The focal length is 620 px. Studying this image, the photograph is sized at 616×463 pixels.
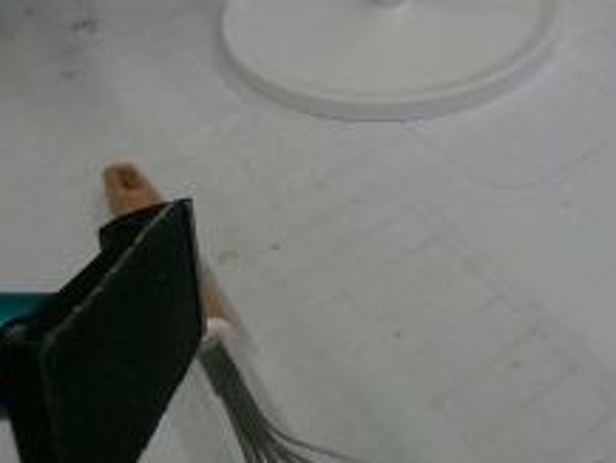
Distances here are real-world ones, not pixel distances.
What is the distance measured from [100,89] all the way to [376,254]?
0.20 metres

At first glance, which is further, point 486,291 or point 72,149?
point 72,149

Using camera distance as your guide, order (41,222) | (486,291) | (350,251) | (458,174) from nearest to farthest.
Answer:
(486,291) < (350,251) < (458,174) < (41,222)

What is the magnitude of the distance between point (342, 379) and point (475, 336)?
5.2 cm

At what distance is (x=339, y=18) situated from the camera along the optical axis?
0.37m

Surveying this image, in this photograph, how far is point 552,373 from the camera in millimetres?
211

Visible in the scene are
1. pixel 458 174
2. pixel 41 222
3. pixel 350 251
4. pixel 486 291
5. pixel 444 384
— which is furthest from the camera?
pixel 41 222

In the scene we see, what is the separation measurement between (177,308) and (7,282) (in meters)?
0.22

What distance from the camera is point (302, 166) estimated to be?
0.989ft

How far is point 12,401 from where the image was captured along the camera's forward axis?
6.6cm

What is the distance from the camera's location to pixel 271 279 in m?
0.26

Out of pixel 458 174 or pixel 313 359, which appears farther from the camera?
pixel 458 174

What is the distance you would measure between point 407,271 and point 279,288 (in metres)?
0.05

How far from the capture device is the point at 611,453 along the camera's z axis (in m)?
0.19

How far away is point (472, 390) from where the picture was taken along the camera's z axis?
0.21 m

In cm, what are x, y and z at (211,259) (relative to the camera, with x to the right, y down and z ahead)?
(-4.0, 1.2, 27.0)

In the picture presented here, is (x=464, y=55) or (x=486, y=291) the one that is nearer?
(x=486, y=291)

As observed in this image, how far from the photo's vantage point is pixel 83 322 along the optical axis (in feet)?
0.23

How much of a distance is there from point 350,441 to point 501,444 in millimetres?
50

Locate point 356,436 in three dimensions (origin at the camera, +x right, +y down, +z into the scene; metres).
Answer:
(0.017, 0.068, 0.210)

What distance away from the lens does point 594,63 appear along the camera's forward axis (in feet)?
1.05

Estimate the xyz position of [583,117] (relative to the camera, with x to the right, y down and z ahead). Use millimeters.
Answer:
(139, -57, 294)

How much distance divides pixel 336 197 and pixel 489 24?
0.15 metres
